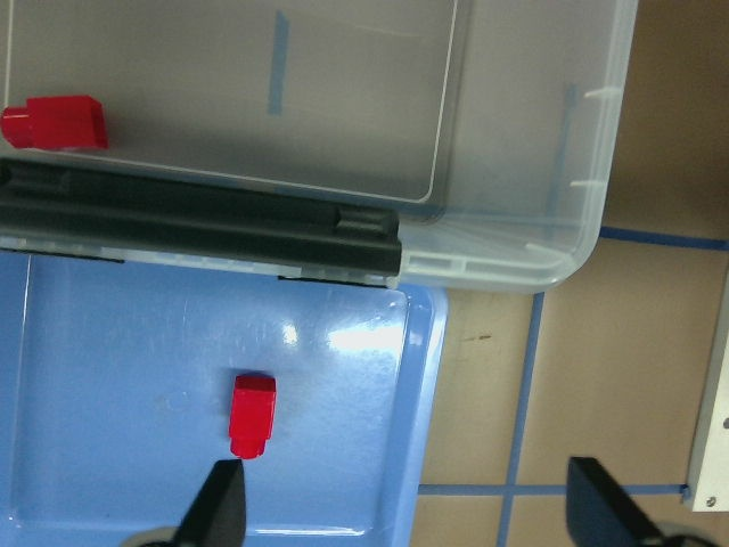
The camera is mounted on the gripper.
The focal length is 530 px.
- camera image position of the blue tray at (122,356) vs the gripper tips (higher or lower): higher
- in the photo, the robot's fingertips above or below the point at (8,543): above
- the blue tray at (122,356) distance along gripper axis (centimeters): 23
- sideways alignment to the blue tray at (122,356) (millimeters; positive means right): -196
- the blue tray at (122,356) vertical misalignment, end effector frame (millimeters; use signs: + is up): -27
